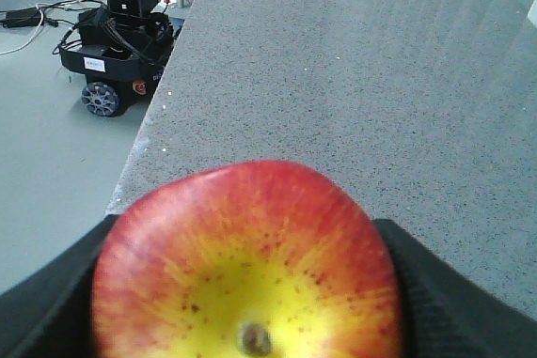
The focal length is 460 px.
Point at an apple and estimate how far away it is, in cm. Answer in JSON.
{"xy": [247, 269], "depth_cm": 8.8}
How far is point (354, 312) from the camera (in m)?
0.076
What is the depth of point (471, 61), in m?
0.786
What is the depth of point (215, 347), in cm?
8.5
